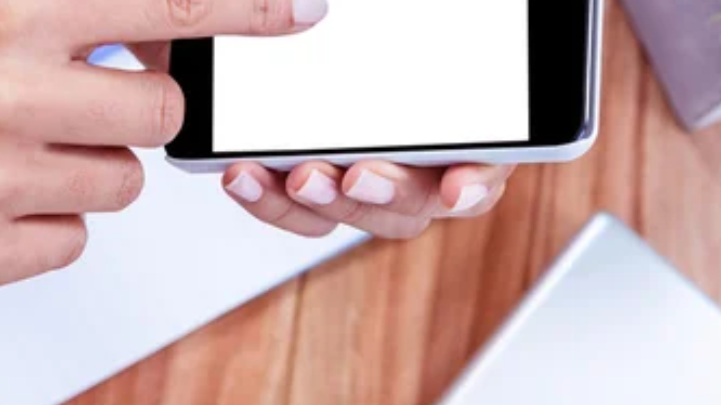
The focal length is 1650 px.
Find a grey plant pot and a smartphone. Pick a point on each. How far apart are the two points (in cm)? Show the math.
Grey plant pot: at (691, 11), depth ≈ 52.3 cm
Smartphone: at (405, 63), depth ≈ 46.6 cm
Gap in the image plane ≈ 9.5 cm
Depth gap = 52.3 − 46.6 = 5.7 cm
Straight-line distance = √(gap in the image plane² + depth gap²) = √(9.5² + 5.7²) = 11.1 cm
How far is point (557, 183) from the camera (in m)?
0.557
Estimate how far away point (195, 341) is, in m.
0.542
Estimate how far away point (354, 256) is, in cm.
55.1
